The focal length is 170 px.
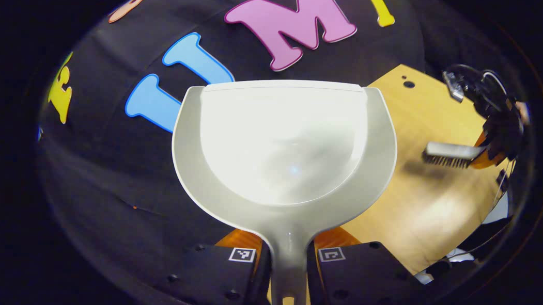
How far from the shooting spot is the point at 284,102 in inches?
5.60

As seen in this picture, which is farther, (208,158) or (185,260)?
(208,158)

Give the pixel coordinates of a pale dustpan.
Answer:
(284, 144)

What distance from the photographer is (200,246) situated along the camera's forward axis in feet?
0.242

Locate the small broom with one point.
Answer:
(448, 154)

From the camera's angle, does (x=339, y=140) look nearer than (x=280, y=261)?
No

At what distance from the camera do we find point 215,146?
14.6 centimetres

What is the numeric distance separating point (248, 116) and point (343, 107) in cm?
9.0

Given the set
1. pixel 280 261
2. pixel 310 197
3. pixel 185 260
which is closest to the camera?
pixel 185 260

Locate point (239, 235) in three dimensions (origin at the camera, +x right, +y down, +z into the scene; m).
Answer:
(-0.025, 0.068, 0.105)

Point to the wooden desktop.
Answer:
[435,206]

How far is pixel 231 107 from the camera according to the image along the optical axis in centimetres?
14.8

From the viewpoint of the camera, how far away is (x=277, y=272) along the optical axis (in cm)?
8.1

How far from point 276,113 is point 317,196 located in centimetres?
9.1

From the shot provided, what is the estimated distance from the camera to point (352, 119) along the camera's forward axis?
13.9cm

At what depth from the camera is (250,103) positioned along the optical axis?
5.73 inches

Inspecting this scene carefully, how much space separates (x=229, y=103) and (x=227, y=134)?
3.4 centimetres

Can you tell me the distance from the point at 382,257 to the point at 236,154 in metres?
0.140

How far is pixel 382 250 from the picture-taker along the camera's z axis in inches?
2.33

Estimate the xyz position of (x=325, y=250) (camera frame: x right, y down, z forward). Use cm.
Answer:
(2.8, 6.0, 7.1)
